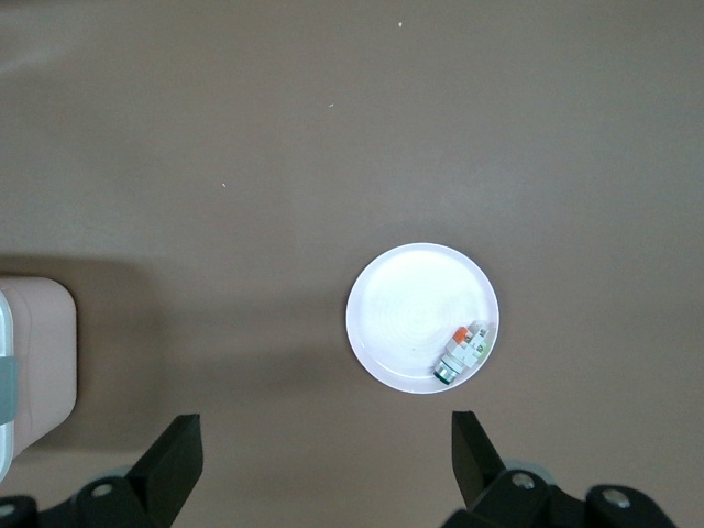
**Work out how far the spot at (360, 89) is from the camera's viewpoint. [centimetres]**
52.3 centimetres

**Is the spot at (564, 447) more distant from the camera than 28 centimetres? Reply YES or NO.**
YES

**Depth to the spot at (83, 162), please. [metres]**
0.545 metres

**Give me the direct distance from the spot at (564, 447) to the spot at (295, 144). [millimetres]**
509 millimetres

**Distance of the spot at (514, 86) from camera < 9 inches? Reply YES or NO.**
NO

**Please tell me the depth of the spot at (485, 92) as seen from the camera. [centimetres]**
51.6 centimetres

